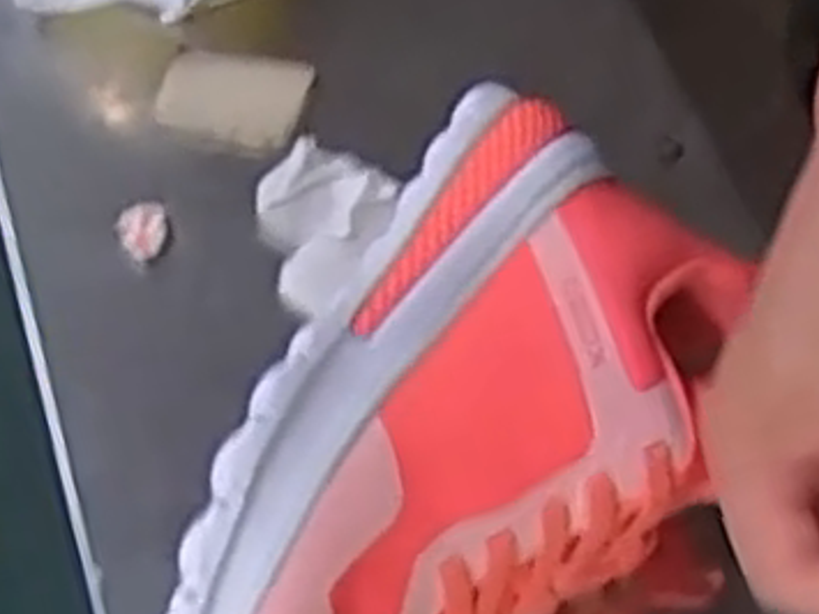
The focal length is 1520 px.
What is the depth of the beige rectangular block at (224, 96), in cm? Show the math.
Edge pixels: (158, 86), (304, 115)
Actual size ≈ 5.8 cm
Apparent size = √((304 − 158)² + (115 − 86)²) = 149 px
Distance from the camera = focal length × actual size ÷ apparent size = 1520 × 5.8 ÷ 149 = 59.2 cm
